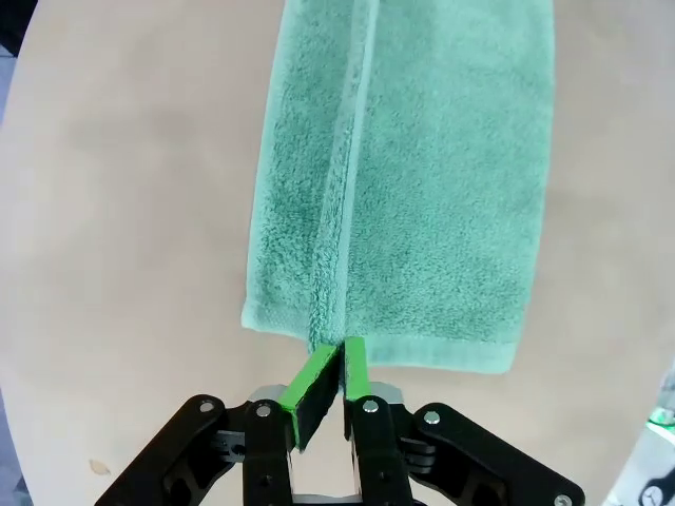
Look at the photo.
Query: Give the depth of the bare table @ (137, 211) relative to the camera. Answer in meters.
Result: Roughly 0.208 meters.
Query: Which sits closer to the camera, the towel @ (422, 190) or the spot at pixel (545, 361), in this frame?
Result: The towel @ (422, 190) is nearer the lens.
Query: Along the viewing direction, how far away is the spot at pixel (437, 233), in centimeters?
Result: Close to 20.9 centimeters.
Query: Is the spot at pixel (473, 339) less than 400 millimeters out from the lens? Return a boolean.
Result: True
